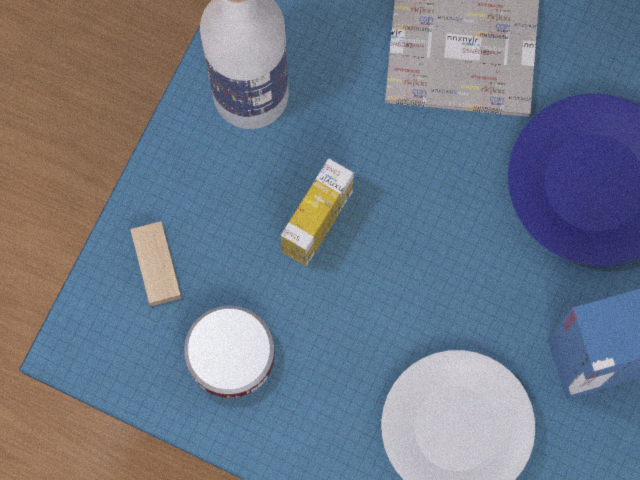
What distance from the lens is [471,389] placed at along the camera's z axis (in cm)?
162.9

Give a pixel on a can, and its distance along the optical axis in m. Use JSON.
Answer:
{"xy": [229, 351], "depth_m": 1.607}

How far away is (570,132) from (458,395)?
11.27 inches

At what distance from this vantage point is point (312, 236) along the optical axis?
159.2 cm

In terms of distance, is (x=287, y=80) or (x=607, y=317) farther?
(x=287, y=80)

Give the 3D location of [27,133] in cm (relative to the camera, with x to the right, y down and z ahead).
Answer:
(-41.5, -15.1, 241.3)

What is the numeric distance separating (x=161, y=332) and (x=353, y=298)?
0.19 meters

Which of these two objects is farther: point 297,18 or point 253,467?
point 297,18

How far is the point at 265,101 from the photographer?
1.62m

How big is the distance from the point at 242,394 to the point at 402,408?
15.3 centimetres

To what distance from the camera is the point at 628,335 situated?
1473 mm

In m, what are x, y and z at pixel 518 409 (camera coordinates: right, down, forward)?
(0.188, 0.161, 1.614)

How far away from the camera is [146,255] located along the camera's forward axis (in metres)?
1.65

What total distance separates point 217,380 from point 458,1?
455 mm

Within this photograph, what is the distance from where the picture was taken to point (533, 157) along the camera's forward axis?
1.68 metres

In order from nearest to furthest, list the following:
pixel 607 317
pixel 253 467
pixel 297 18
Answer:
pixel 607 317 → pixel 253 467 → pixel 297 18

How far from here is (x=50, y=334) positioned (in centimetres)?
164.6

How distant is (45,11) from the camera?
2.46 m
